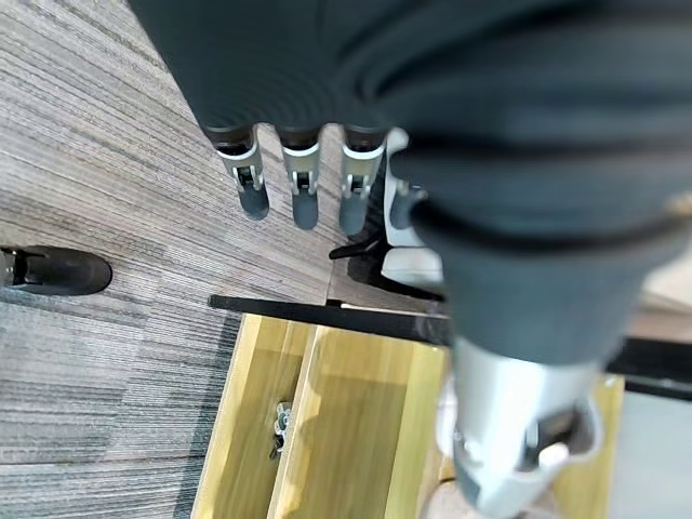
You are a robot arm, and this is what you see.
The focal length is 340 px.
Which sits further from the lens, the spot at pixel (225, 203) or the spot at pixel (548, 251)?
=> the spot at pixel (225, 203)
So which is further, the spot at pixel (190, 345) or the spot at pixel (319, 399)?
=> the spot at pixel (190, 345)
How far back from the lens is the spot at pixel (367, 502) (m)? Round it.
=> roughly 0.46 metres
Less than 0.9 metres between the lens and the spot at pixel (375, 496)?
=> yep
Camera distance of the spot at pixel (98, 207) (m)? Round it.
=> roughly 0.49 metres
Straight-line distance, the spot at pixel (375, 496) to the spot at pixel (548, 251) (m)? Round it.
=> roughly 0.52 metres
